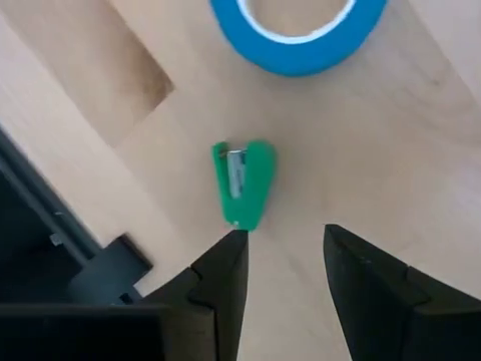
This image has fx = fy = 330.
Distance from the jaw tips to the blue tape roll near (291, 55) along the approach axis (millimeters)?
25

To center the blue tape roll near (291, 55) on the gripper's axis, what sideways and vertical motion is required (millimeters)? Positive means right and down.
(2, -57)

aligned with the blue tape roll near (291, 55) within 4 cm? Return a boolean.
False

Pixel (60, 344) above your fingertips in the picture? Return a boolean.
False

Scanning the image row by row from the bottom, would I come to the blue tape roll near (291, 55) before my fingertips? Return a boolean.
False

